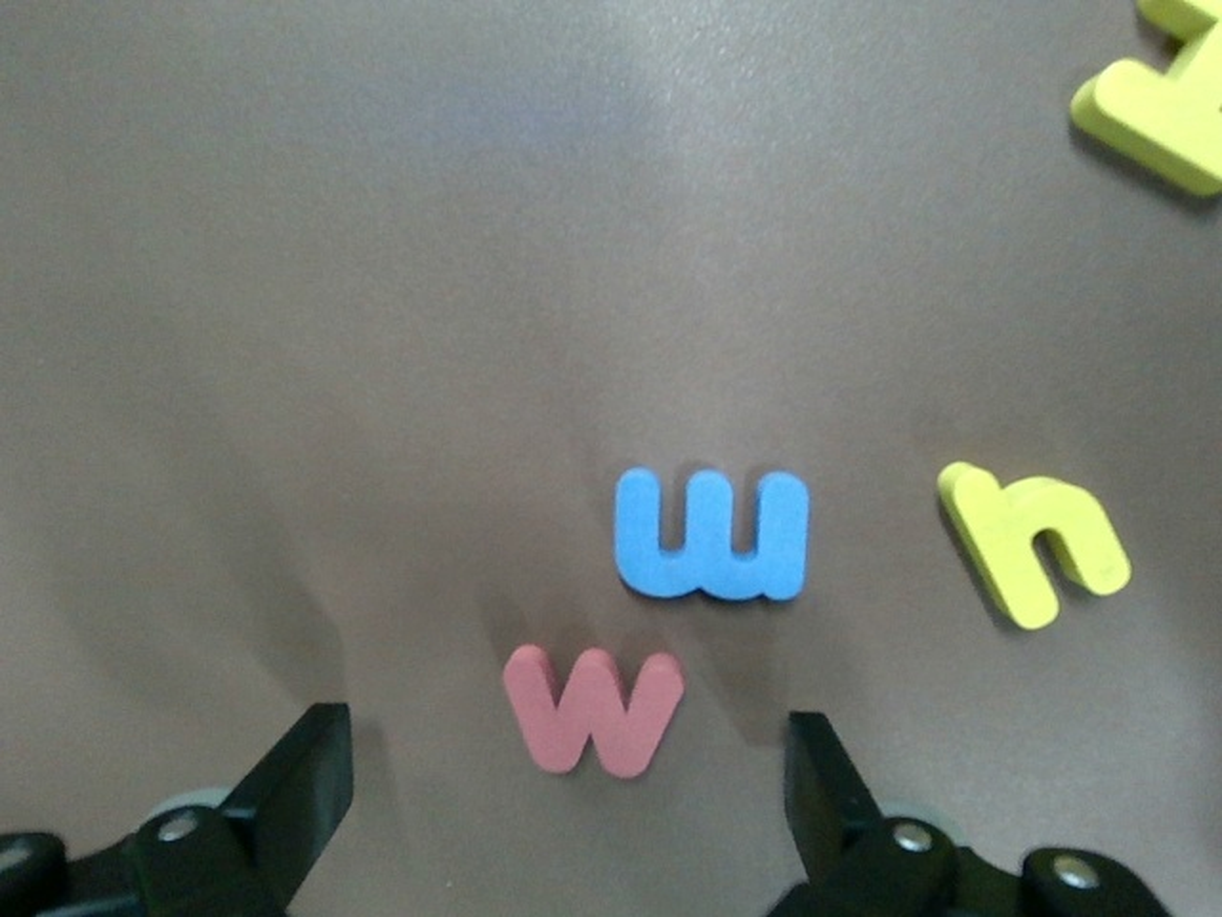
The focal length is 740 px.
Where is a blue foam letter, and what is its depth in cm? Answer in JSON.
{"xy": [707, 564], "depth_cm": 14.1}
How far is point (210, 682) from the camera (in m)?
0.16
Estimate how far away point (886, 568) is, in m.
0.15
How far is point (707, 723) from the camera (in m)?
0.15
